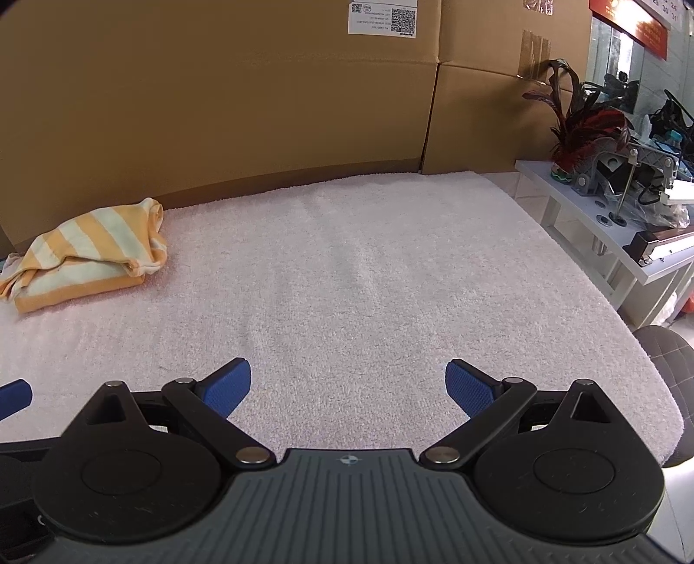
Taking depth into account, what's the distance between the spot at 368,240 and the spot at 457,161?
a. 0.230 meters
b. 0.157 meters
a.
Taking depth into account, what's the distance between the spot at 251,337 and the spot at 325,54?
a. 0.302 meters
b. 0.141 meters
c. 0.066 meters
a.
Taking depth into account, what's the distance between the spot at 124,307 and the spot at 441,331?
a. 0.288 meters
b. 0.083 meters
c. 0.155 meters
a.
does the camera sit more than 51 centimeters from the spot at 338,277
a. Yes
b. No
b.
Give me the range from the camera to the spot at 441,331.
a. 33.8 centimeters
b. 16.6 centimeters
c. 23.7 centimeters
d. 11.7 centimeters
c.
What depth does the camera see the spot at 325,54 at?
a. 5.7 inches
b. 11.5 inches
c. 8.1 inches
b.
